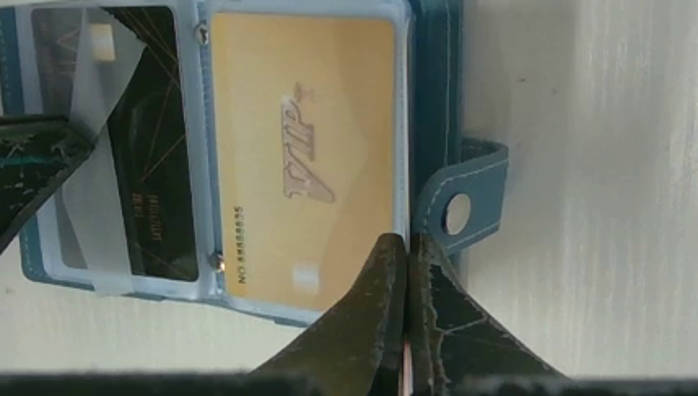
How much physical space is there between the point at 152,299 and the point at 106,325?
0.110 feet

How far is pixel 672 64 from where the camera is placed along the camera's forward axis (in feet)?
0.549

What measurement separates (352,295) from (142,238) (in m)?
0.146

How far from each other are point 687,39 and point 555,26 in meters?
0.032

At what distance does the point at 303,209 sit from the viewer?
20.6 cm

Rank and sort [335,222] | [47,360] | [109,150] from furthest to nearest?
[47,360]
[109,150]
[335,222]

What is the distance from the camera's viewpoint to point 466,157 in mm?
193

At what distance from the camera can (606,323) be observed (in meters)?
0.193

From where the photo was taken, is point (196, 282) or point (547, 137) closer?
point (547, 137)

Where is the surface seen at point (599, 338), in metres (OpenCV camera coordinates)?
(0.071, 0.040, 0.195)

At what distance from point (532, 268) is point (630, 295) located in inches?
1.08

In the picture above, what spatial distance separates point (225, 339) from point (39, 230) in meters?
0.074

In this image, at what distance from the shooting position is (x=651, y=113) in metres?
0.173

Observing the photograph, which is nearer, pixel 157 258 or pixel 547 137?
pixel 547 137

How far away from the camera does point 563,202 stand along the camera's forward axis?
0.188 meters

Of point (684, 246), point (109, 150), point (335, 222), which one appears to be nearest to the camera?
point (684, 246)

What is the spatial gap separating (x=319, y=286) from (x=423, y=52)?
0.076 metres

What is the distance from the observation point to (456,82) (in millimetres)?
185

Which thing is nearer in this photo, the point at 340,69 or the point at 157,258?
the point at 340,69

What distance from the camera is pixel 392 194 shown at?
192 mm

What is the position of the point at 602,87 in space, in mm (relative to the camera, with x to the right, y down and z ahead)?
(66, -29, 175)

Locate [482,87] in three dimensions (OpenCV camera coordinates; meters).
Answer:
(0.036, -0.030, 0.187)

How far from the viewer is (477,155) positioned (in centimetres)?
19.2
